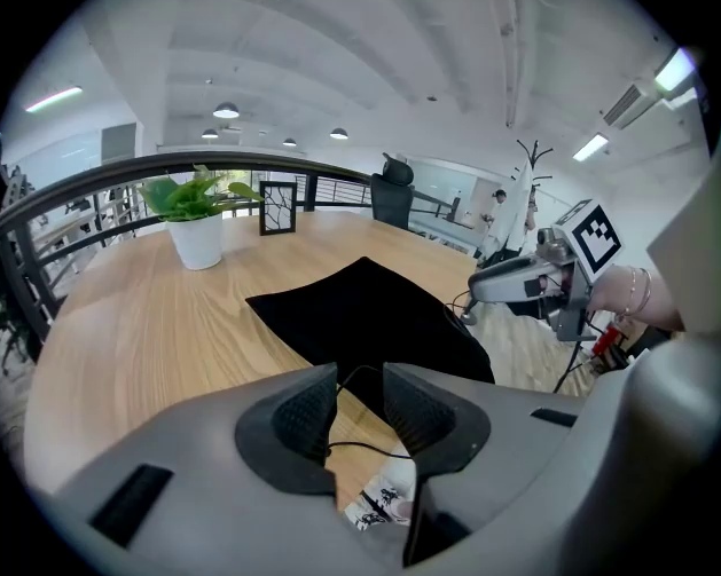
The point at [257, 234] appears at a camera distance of 449mm.
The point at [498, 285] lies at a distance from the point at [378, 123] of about 6281mm.
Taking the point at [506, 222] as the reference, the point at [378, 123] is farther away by 2973mm.
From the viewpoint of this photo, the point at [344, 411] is 137mm away.
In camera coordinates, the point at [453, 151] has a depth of 3552mm.
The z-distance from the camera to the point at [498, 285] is 172mm.
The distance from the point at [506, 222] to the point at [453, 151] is 4304mm.
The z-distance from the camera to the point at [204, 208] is 217mm.
